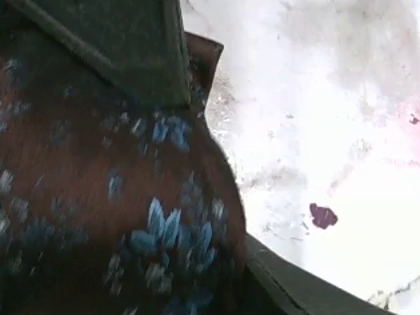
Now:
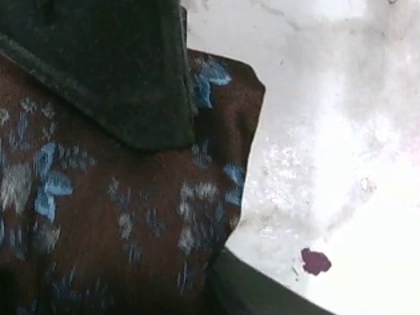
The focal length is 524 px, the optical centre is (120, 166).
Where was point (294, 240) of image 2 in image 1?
[302, 197]
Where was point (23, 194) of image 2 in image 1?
moved
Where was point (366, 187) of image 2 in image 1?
[362, 147]
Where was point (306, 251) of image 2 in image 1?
[313, 207]
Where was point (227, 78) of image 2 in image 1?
moved
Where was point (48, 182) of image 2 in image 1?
moved
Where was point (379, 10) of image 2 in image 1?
out of view
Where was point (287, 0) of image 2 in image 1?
out of view
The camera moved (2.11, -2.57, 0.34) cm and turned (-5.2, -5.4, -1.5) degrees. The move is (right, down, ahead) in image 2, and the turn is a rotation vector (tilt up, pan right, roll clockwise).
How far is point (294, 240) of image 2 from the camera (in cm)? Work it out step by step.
In image 1: (302, 197)
Lens distortion: small
Without the rotation = (302, 197) rotated by (5.2, 5.4, 1.5) degrees = (359, 155)
Disparity in y = 155 − 240 = -85 px
Pixels from centre = 155 − 166 = -11 px
Depth = (focal length × move down − pixels from centre × move ahead) / disparity = (524 × (-2.57) − (-11) × 0.34) / (-85) = (-1346.68 − (-3.74)) / (-85) = -1342.94 / (-85) = 15.8 cm
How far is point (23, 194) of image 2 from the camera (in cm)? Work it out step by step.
In image 1: it moved, so can't triangulate
Estimated depth ≈ 10.5 cm
